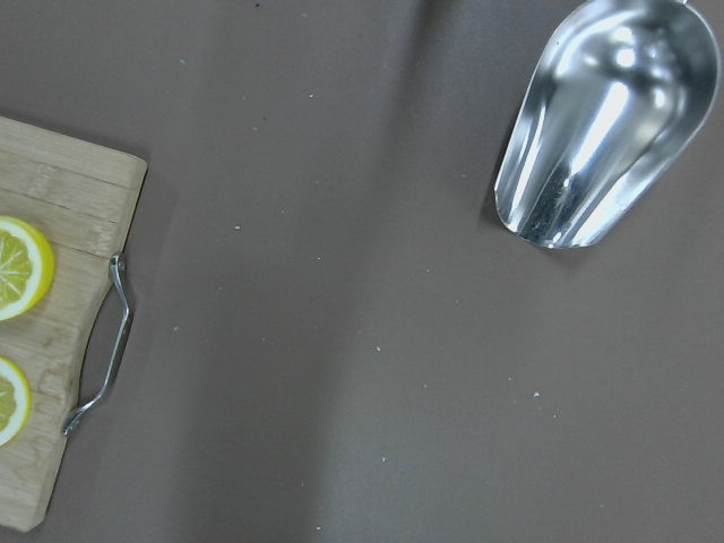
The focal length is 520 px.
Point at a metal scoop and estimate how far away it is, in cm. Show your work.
Location: (622, 91)
Opposite edges: (530, 82), (676, 155)
Span in the image = √((676 - 530)² + (155 - 82)²) = 163 px
True span ≈ 9.3 cm
Distance = focal length · true span / span in the image = 520 · 9.3 / 163 = 29.7 cm
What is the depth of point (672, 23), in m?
0.292
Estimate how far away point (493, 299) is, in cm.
33.2
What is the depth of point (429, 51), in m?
0.335
